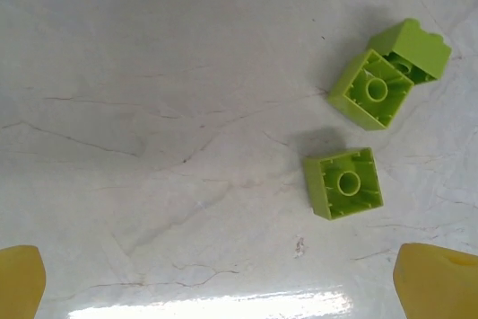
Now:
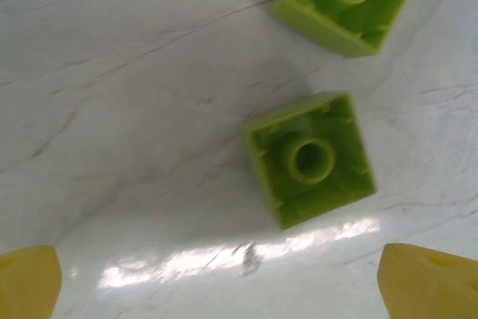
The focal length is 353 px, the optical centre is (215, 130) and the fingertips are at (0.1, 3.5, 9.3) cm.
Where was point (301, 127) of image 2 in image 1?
[343, 163]
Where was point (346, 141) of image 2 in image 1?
[367, 174]
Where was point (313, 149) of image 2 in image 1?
[348, 177]
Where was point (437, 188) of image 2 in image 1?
[414, 217]
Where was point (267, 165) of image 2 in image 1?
[324, 181]
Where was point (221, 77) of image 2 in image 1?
[295, 132]
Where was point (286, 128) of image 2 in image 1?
[336, 163]
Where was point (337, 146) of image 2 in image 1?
[361, 177]
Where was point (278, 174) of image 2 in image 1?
[326, 191]
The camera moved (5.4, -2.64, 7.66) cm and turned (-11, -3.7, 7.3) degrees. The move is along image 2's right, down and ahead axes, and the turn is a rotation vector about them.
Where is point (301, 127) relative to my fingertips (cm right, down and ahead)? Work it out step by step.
In image 1: (343, 163)
Lens distortion: small
Without the rotation = (343, 163) rotated by (11, 3.7, -7.3) degrees = (369, 77)
Disparity in x = 369 − 301 = 68 px
Pixels from centre = 369 − 215 = 154 px
Depth = (focal length × move right − pixels from centre × move ahead) / disparity = (353 × 5.4 − 154 × 7.66) / 68 = (1906.2 − 1179.64) / 68 = 726.56 / 68 = 10.7 cm
Right of the camera = (x − centre x) × depth / focal length = (301 − 215) × 10.7 / 353 = 2.6 cm
Down from the camera = (y − centre y) × depth / focal length = (127 − 130) × 10.7 / 353 = -0.1 cm
From the fingertips = (right, down, depth) − fingertips = (2.6, -0.1, 10.7) − (0.1, 3.5, 9.3) = (2.5, -3.6, 1.4) cm
Is that point where the fingertips would close? no
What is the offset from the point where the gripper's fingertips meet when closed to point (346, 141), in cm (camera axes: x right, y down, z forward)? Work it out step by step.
In image 1: (367, 174)
Lens distortion: small
Without the rotation = (367, 174) rotated by (11, 3.7, -7.3) degrees = (395, 85)
Disparity in y = 85 − 141 = -56 px
Pixels from centre = 85 − 130 = -45 px
Depth = (focal length × move down − pixels from centre × move ahead) / disparity = (353 × (-2.64) − (-45) × 7.66) / (-56) = (-931.92 − (-344.7)) / (-56) = -587.22 / (-56) = 10.5 cm
Right of the camera = (x − centre x) × depth / focal length = (346 − 215) × 10.5 / 353 = 3.9 cm
Down from the camera = (y − centre y) × depth / focal length = (141 − 130) × 10.5 / 353 = 0.3 cm
From the fingertips = (right, down, depth) − fingertips = (3.9, 0.3, 10.5) − (0.1, 3.5, 9.3) = (3.8, -3.2, 1.2) cm
Is that point where the fingertips would close? no
